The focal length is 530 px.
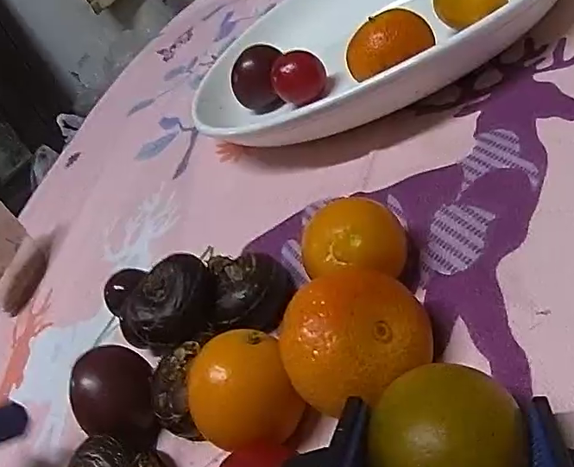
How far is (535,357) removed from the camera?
5.02 inches

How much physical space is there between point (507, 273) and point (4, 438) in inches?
9.06

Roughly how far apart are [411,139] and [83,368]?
0.170 m

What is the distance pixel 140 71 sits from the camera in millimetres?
676

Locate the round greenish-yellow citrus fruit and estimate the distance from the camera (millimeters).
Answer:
(448,448), 95 millimeters

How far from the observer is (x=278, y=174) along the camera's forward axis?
274mm

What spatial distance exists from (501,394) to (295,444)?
0.257ft

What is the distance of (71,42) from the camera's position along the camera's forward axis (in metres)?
1.560

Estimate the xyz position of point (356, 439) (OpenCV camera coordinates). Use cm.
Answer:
(1.3, 4.2, 10.4)

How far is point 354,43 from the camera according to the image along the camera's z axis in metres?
0.248

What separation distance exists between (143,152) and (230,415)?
34.1 centimetres

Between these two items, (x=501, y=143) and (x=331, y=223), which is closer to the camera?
(x=331, y=223)

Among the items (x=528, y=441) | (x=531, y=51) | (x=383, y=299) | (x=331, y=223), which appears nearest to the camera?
(x=528, y=441)

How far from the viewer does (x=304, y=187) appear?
0.250 m

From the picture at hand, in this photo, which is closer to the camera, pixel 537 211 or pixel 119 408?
pixel 537 211

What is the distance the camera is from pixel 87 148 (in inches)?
22.86

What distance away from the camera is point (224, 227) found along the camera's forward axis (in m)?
0.270

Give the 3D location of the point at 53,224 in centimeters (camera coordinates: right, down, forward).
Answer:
(-23.6, -1.3, 49.3)
